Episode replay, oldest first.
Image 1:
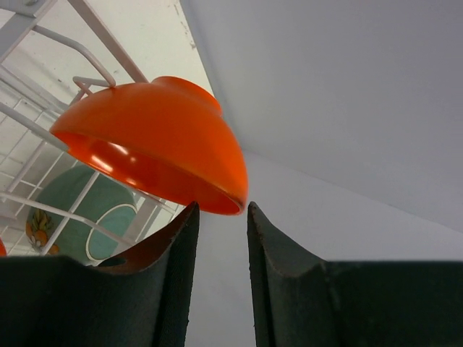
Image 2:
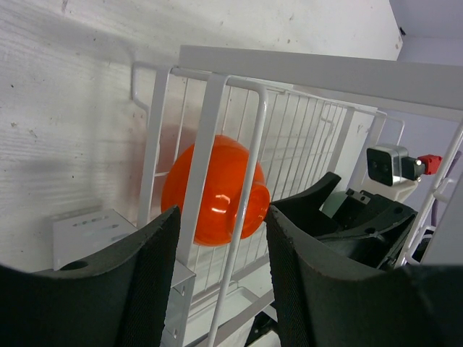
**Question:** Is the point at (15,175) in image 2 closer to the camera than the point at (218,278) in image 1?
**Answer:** Yes.

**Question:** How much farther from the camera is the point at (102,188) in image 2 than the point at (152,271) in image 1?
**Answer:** 17.8 cm.

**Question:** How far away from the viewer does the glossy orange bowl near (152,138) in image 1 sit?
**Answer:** Around 11.4 cm.

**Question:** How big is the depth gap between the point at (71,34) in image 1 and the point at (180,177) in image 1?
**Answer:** Around 15.0 cm.

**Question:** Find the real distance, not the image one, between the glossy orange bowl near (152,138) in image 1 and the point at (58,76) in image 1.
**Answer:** Around 33.3 cm.

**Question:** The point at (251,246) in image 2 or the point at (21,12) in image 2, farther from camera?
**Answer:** The point at (251,246) in image 2.

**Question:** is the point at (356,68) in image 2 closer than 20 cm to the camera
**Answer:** Yes.

